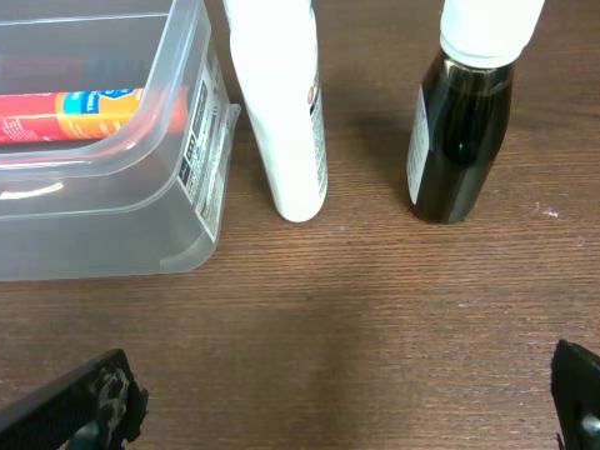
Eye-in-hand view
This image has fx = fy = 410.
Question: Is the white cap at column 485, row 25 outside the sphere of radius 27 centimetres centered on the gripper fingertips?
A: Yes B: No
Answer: B

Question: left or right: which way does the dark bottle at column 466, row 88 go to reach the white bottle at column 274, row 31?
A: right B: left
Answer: B

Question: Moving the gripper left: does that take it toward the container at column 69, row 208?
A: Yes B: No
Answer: A

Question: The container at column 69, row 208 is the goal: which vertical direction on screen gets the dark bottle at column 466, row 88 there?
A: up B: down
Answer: B

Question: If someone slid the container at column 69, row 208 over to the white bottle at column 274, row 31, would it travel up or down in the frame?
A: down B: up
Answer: B

